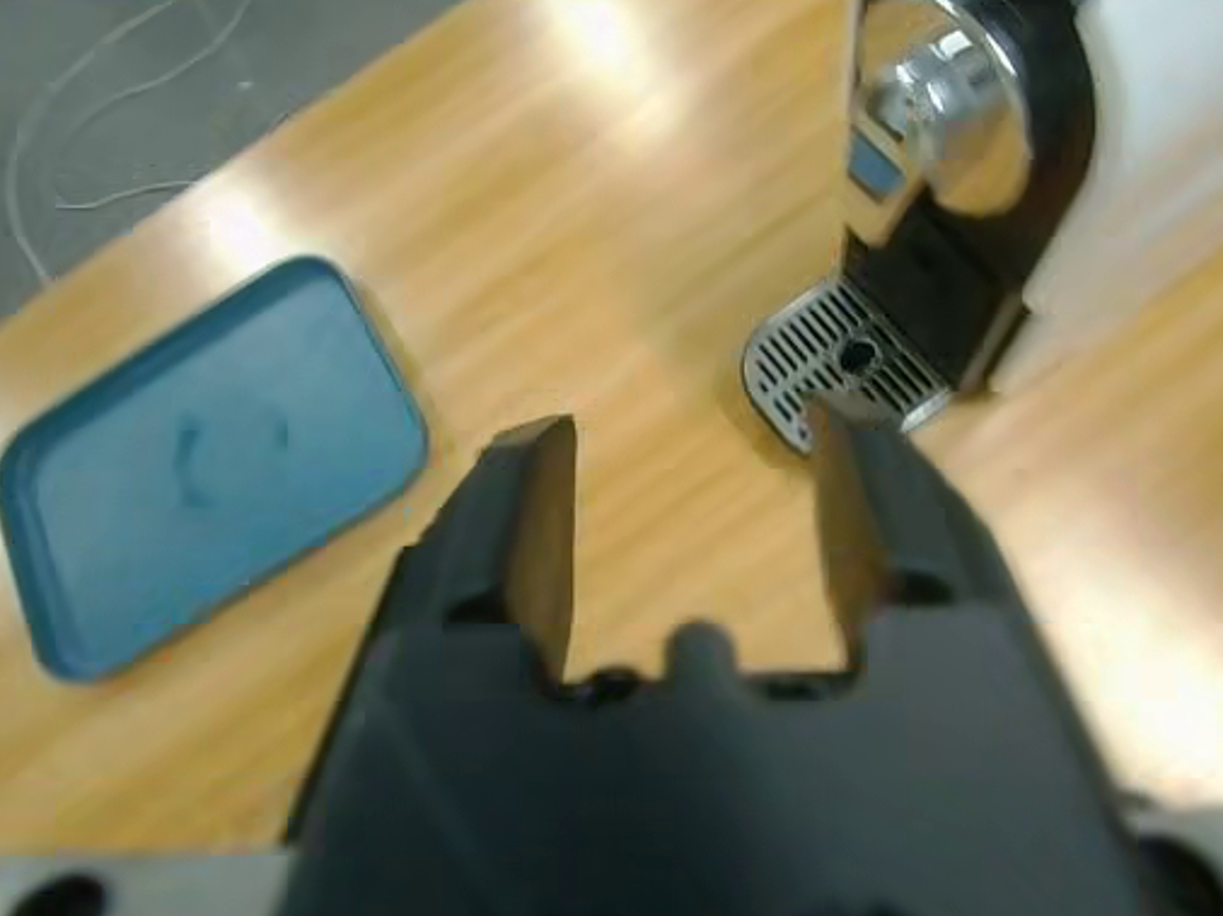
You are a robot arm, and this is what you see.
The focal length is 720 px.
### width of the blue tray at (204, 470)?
I'd put it at 243 mm.

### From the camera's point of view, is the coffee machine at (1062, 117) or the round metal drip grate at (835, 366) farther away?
That would be the round metal drip grate.

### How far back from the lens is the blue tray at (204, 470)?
399 mm.

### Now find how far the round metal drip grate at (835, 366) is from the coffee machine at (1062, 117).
Around 168 mm, point to point.

